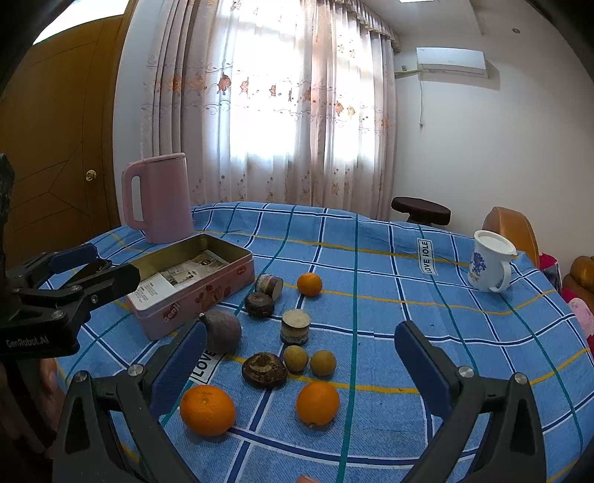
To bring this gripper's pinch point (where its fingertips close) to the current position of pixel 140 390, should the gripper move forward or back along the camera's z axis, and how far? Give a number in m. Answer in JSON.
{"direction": "back", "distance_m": 0.077}

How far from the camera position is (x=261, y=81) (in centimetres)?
106.4

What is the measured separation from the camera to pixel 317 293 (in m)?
0.327

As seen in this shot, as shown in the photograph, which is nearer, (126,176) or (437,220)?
(126,176)

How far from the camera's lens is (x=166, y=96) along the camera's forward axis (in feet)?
2.444

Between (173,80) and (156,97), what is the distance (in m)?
0.134

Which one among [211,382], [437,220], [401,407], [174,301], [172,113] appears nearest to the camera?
[401,407]

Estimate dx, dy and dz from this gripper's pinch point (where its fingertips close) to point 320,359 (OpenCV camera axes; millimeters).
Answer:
(20, 63, 74)

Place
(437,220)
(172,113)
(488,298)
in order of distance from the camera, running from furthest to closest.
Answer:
1. (437,220)
2. (172,113)
3. (488,298)

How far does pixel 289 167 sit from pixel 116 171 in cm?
110.2

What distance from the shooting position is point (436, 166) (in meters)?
2.031

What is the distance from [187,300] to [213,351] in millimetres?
81

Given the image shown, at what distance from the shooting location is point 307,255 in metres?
0.449

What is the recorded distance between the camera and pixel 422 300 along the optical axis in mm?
317

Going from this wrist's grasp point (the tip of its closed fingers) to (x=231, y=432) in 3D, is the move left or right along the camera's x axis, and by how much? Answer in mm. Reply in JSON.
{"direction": "left", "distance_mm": 58}

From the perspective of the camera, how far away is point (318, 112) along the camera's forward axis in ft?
4.569

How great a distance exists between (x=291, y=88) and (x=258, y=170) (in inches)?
24.60

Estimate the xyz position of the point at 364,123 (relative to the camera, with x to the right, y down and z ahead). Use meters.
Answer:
(0.621, -1.263, 1.845)

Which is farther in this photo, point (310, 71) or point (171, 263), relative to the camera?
point (310, 71)

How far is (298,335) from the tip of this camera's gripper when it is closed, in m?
0.120

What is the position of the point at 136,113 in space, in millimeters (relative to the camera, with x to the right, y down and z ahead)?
(-762, -661, 698)

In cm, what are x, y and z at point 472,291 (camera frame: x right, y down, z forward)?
(32.8, 6.8, 33.7)

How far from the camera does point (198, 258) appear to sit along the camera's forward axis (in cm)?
41.6

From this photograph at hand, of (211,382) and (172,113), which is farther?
(172,113)

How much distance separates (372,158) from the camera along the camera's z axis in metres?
1.996

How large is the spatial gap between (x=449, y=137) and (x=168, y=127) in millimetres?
2518

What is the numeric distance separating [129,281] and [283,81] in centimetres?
153.6
